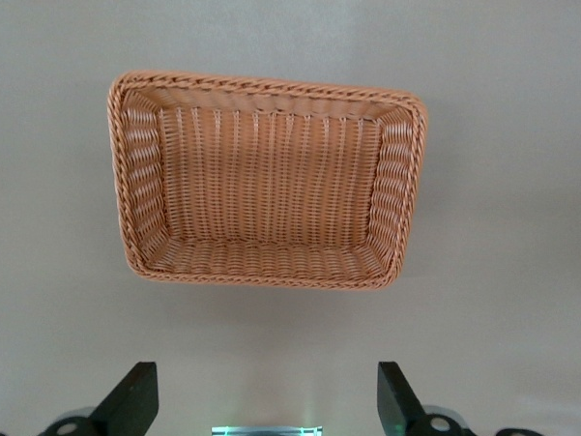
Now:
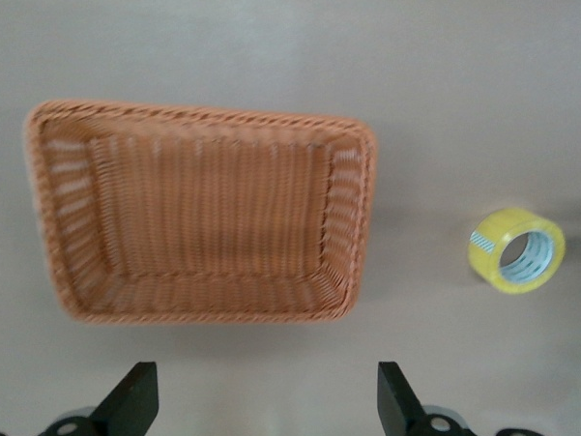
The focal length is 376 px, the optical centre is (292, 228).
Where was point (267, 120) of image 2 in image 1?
[324, 91]
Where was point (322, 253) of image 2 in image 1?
[368, 226]
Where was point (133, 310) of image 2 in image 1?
[191, 271]
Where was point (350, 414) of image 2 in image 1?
hidden
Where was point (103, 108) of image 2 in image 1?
[176, 79]
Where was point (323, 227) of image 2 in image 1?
[370, 200]
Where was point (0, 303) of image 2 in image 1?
[73, 260]
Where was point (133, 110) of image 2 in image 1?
[202, 81]
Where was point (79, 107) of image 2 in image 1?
[155, 77]
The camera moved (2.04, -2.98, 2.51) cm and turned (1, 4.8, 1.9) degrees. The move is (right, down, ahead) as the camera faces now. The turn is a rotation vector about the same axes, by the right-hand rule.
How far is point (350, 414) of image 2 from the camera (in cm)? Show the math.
Match in image 1: hidden, so can't triangulate
Estimated depth ≈ 61.2 cm
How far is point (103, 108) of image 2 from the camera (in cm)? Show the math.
Match in image 1: (176, 79)
Lens distortion: small
With the camera's turn undone = (176, 79) rotated by (-1, -4.8, -1.9) degrees = (136, 87)
Shift in x = 136 - 103 = 33 px
Pixels from centre = 136 - 292 = -156 px
Depth = (focal length * move right - pixels from centre * move ahead) / shift = (376 * 2.04 - (-156) * 2.51) / 33 = (767.04 - (-391.56)) / 33 = 1158.6 / 33 = 35.1 cm
